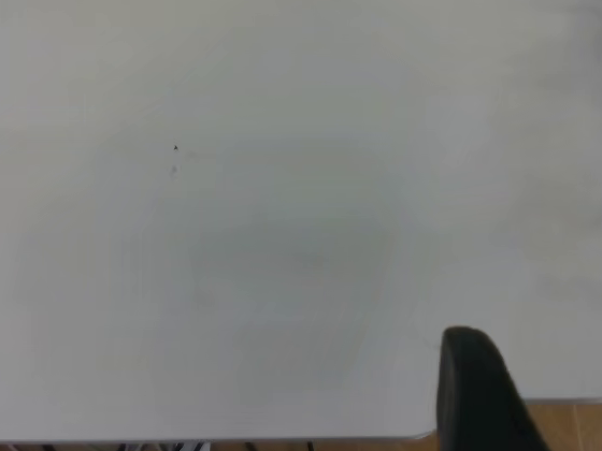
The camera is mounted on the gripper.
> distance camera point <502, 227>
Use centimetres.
Roughly 51.2 cm.
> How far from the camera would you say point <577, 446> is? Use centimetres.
Estimated at 126.5 cm.
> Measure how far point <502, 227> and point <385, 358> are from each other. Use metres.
Roughly 0.141 m.
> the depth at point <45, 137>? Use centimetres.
The depth is 55.5 cm.
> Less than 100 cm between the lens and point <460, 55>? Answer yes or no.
Yes
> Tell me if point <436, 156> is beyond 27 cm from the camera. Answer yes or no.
Yes
